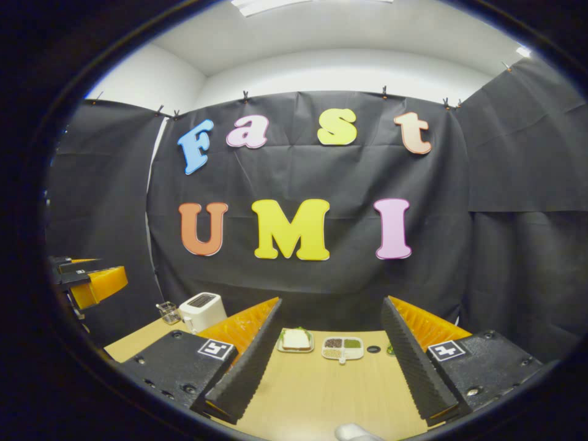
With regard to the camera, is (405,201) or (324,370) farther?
(405,201)

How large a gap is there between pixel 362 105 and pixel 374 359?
1.368m

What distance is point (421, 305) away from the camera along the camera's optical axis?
0.760 meters

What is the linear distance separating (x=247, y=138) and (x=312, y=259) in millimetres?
797

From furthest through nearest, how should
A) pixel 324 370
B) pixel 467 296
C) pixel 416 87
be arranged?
pixel 416 87 → pixel 467 296 → pixel 324 370

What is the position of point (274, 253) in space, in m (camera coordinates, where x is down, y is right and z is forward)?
(0.179, -0.098, 0.931)

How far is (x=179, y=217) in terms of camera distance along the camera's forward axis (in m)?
0.974

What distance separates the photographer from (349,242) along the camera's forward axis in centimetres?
86.5

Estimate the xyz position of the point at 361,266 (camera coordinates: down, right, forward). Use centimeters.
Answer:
(24.4, 30.6, 84.7)

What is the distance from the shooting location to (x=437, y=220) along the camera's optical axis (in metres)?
0.767

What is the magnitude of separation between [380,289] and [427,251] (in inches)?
12.31

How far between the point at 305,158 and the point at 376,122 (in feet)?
1.470

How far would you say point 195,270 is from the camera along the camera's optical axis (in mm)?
963

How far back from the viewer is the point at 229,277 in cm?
94.5

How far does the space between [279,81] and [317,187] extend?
36.30 inches

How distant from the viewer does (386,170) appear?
0.834 meters

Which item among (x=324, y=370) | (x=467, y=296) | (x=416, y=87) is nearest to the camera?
(x=324, y=370)

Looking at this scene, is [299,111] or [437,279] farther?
[299,111]

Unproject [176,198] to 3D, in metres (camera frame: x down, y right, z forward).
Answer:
(-0.141, -0.684, 0.980)

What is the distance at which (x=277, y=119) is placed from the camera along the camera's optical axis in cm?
97.0

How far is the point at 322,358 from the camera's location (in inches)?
22.27

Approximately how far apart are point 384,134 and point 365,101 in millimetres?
277

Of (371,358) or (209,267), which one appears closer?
(371,358)
